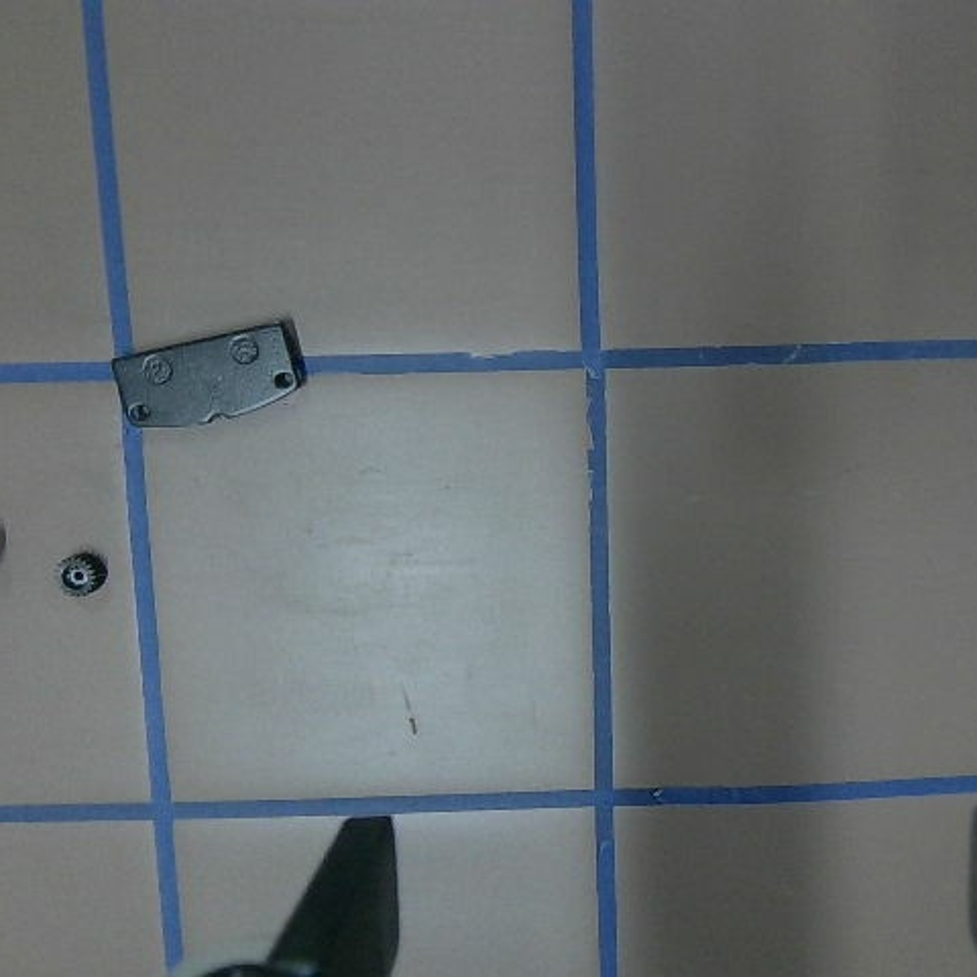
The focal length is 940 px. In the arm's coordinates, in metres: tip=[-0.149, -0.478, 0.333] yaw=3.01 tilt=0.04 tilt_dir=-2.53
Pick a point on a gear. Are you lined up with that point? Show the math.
Gear: at (84, 570)
Where the gripper would land: (615, 543)
Offset right in the picture: about -0.277 m
Offset up in the picture: about -0.005 m
Picture right, in the arm's axes = (cos(yaw), sin(yaw)) = (cos(3.01), sin(3.01)) = (-0.991, 0.131)
Picture up, in the arm's axes = (-sin(yaw), cos(yaw)) = (-0.131, -0.991)
Move = offset right * picture right + offset up * picture up = -0.277 * (-0.991, 0.131) + (-0.005) * (-0.131, -0.991) = (0.275, -0.031) m
New position = tip + move = (-0.149, -0.478) + (0.275, -0.031) = (0.126, -0.509) m
Distance to move = sqrt(0.275^2 + (-0.031)^2) = 0.277 m
Lined up (within 0.02 m)? 0.277 >= 0.02, so no
